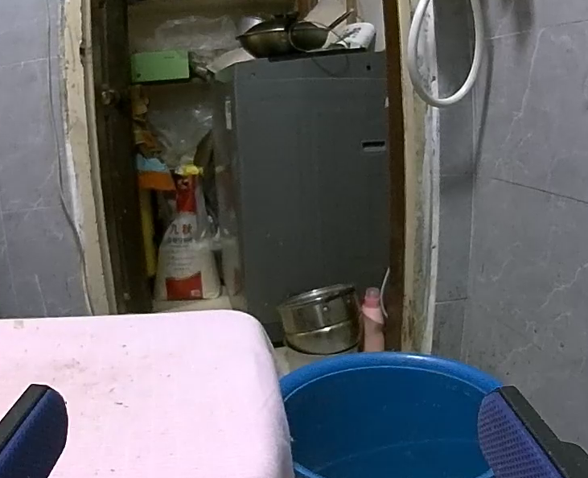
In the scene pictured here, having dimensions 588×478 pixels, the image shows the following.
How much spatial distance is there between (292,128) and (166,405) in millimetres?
1079

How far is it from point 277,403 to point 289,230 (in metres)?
1.043

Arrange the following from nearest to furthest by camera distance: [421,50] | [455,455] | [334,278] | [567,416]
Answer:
[455,455]
[567,416]
[421,50]
[334,278]

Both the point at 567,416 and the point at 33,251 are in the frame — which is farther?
the point at 33,251

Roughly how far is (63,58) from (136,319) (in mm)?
602

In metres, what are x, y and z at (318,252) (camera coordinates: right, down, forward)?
(0.071, 0.039, 1.448)

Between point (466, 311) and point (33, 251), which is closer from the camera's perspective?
point (33, 251)

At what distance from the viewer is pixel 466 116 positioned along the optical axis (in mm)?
1031

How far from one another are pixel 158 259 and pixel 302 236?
74.2cm

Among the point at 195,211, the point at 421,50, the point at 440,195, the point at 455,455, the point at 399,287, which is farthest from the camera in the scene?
the point at 195,211

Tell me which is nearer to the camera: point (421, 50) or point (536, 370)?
point (536, 370)

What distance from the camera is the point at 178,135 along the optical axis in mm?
2096

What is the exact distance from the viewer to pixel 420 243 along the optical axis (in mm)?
1105

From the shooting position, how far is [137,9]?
1954 mm

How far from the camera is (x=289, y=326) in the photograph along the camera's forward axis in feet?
4.135

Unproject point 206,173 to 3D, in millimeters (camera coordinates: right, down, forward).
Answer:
(-357, -269, 1990)

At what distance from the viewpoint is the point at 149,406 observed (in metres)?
0.372

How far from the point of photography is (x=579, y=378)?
739 mm

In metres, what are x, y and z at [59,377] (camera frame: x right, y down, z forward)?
(-0.220, 0.131, 0.416)

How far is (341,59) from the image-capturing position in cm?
134.6

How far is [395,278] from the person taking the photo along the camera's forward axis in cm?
121.8

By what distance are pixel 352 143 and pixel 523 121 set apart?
24.29 inches

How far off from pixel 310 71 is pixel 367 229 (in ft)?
1.617
